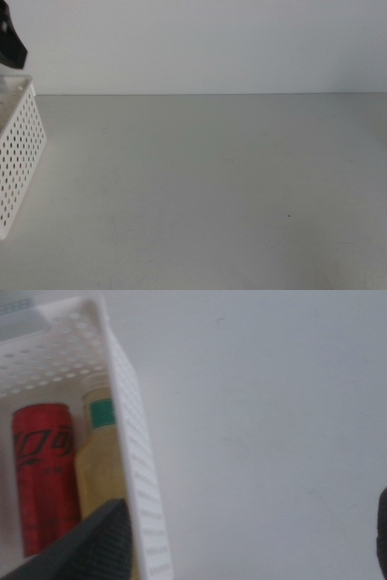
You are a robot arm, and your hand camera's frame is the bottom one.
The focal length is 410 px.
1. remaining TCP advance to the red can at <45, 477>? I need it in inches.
Close to 8.7 in.
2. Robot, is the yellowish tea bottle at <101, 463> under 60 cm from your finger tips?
yes
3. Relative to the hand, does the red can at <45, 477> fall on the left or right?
Left, judging by the image.
